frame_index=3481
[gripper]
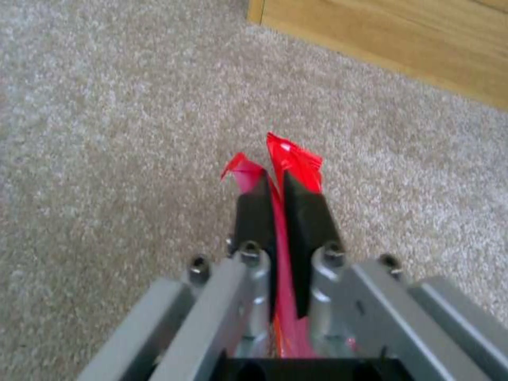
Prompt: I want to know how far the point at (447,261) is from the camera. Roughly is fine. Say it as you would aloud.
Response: twenty centimetres

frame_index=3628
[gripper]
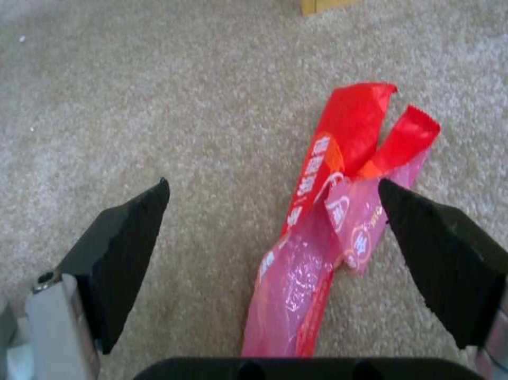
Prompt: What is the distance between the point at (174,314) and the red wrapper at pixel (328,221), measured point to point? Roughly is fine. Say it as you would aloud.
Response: eleven centimetres

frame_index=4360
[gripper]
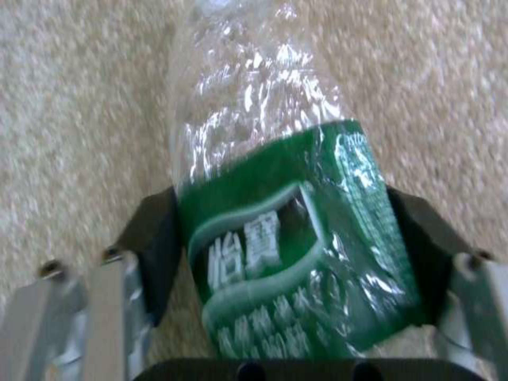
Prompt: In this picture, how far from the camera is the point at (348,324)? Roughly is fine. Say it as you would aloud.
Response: eight centimetres

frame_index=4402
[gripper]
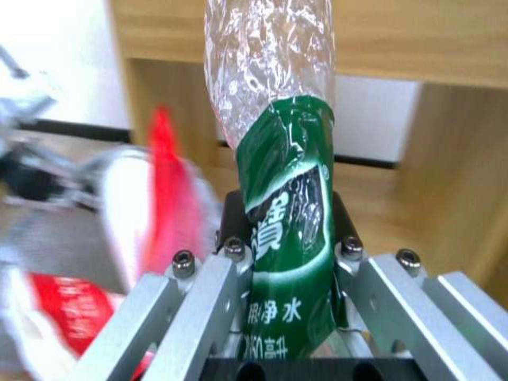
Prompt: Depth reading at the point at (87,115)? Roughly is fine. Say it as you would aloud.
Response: one hundred six centimetres

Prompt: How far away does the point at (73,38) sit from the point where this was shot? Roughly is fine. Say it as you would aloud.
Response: ninety-three centimetres

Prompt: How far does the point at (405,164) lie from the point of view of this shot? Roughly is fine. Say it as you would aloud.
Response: seventy-two centimetres

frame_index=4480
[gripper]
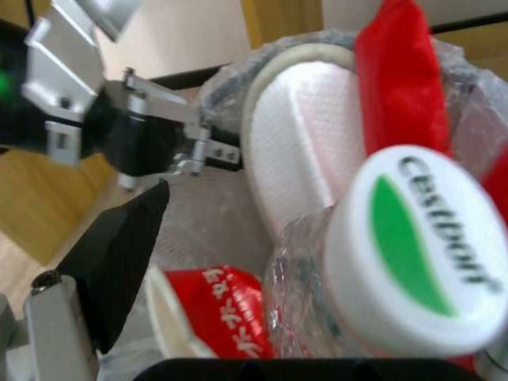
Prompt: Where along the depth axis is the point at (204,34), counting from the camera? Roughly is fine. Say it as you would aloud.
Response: eighty-seven centimetres

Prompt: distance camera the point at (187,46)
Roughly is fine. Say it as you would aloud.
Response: ninety-two centimetres

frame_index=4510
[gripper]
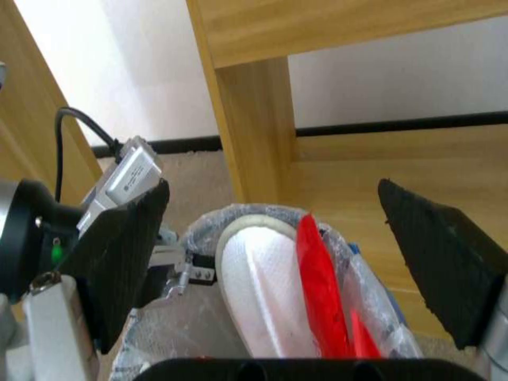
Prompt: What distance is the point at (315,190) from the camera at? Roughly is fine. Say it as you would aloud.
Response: sixty centimetres

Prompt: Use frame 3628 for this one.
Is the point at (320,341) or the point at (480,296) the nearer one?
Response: the point at (480,296)

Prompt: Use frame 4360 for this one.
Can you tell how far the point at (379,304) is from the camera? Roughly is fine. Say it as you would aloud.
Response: nine centimetres

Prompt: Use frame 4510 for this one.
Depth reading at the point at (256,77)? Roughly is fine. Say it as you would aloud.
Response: forty-three centimetres

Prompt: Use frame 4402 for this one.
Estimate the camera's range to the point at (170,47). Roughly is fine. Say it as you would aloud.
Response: thirty-four centimetres

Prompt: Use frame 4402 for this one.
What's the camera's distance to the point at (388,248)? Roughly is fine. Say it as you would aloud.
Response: fifty-four centimetres

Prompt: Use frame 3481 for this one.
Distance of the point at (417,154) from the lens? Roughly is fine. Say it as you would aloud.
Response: twenty-five centimetres

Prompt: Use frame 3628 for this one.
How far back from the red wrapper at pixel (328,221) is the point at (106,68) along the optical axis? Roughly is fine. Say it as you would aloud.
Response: nineteen centimetres

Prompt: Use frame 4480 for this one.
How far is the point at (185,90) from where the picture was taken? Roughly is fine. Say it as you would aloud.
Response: ninety-seven centimetres

